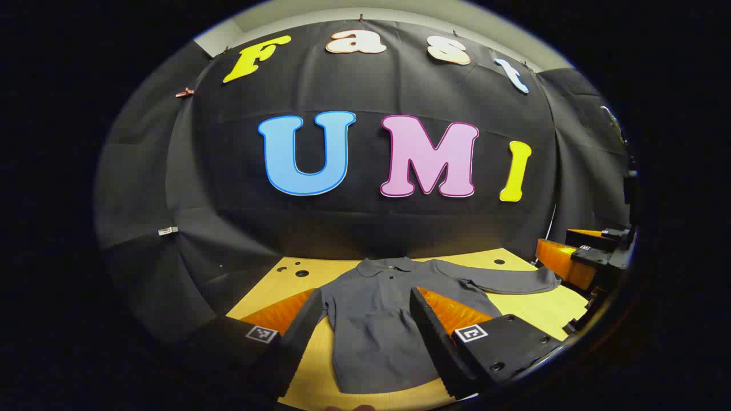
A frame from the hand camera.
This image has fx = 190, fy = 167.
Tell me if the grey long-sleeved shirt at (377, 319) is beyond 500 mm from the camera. no
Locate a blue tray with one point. I can't see the blue tray here.
